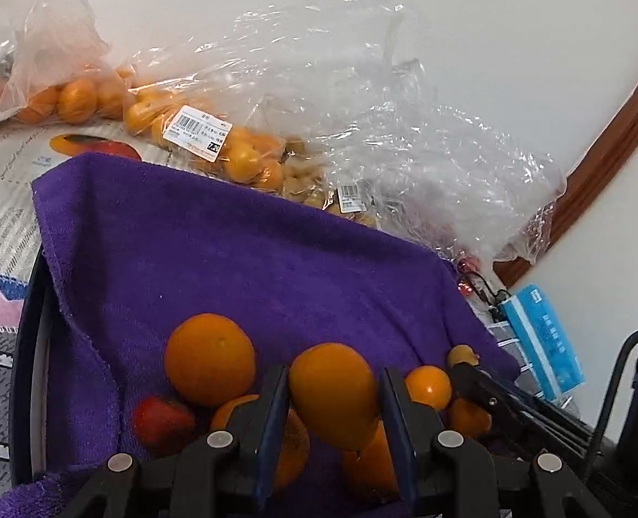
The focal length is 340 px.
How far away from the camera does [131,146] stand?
0.25 m

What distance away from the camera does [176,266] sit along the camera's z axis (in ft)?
0.60

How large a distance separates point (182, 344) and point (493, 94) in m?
0.50

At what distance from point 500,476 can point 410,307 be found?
240mm

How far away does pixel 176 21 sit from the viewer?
0.812 ft

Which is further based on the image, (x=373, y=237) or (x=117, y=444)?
(x=373, y=237)

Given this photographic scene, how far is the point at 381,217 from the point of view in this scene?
331 mm

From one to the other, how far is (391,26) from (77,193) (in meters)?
0.27

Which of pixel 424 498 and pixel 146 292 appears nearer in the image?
pixel 424 498

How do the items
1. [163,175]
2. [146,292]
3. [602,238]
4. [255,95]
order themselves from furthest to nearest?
1. [602,238]
2. [255,95]
3. [163,175]
4. [146,292]

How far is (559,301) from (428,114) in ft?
1.66

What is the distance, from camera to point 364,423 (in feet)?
0.34

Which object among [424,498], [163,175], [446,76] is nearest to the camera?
[424,498]

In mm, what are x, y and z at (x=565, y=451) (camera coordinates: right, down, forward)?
(109, 83, 100)

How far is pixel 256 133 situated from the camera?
29.0cm

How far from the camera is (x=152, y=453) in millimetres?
102

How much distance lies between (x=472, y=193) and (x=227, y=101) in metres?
0.26

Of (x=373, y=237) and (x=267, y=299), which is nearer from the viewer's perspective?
(x=267, y=299)

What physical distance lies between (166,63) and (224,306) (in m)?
0.24

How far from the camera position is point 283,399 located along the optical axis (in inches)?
3.87

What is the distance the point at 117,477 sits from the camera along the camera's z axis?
0.183ft

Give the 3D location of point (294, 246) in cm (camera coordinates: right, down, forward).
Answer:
(-1.9, -0.9, 25.2)

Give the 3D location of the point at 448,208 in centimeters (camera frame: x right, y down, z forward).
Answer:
(13.6, -5.6, 33.8)
